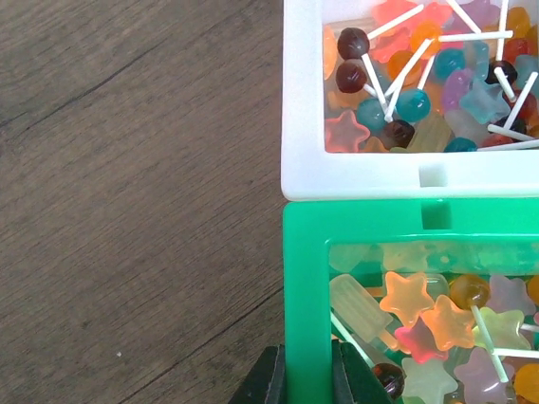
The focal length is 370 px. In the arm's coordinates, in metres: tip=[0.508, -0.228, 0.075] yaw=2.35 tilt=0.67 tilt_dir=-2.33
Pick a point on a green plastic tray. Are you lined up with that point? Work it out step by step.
Green plastic tray: at (479, 236)
Where the gripper would land, going straight down: (309, 366)
Gap right in the image: about 0.039 m
Gap up in the image: about 0.030 m
Image right, in the arm's axes = (cos(yaw), sin(yaw)) = (cos(2.35), sin(2.35)) = (-0.703, 0.711)
Image up, in the arm's axes = (-sin(yaw), cos(yaw)) = (-0.711, -0.703)
Move = gap right * image right + gap up * image up = 0.039 * (-0.703, 0.711) + 0.030 * (-0.711, -0.703) = (-0.049, 0.007) m
New position = tip + move = (0.508, -0.228) + (-0.049, 0.007) = (0.459, -0.221) m
Length of the move = sqrt((-0.049)^2 + 0.007^2) = 0.049 m
Lined up (within 0.02 m)? 0.049 >= 0.02, so no
